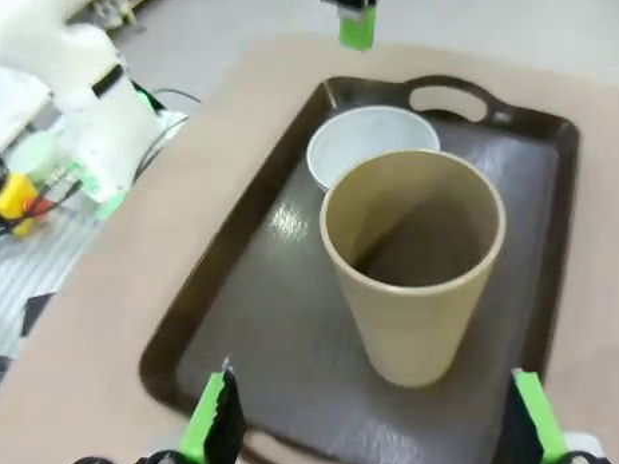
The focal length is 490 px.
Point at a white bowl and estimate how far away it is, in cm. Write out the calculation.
Position in the image: (356, 135)
Edges: (306, 162), (424, 119)
Apparent size = sqrt((424 - 306)**2 + (162 - 119)**2) = 126 px
True size ~ 11.3 cm
Depth = focal length * true size / apparent size = 490 * 11.3 / 126 = 43.9 cm
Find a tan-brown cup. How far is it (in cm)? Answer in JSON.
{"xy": [412, 222], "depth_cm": 29.2}
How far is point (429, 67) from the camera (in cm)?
56.9
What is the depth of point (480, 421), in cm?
31.6
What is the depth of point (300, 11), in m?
2.428
